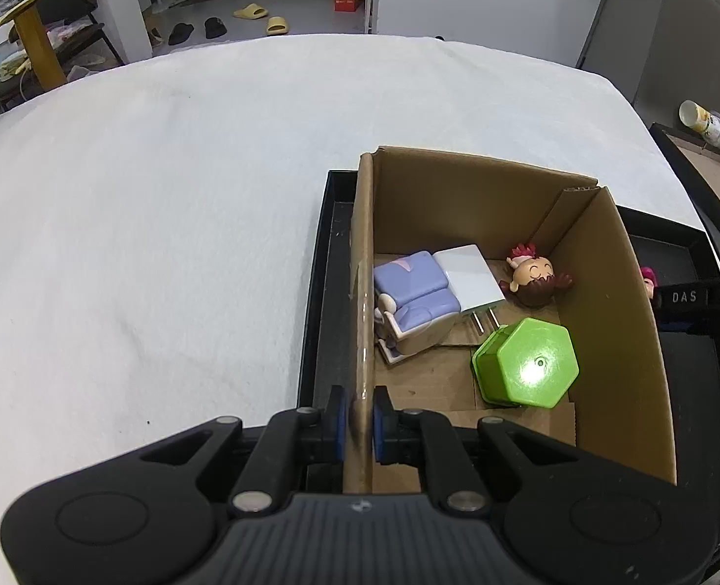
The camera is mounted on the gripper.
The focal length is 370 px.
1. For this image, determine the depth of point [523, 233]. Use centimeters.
20.8 centimeters
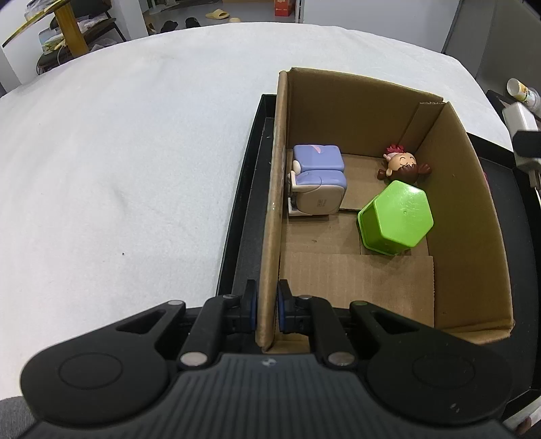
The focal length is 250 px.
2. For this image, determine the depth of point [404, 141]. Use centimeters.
19.4 centimeters
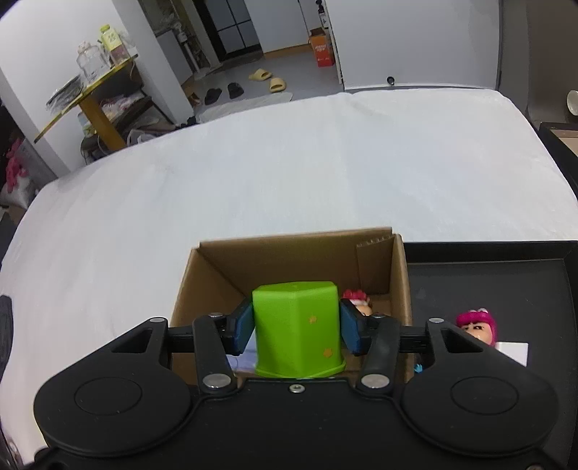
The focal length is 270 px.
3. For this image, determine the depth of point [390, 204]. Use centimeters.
27.9 centimeters
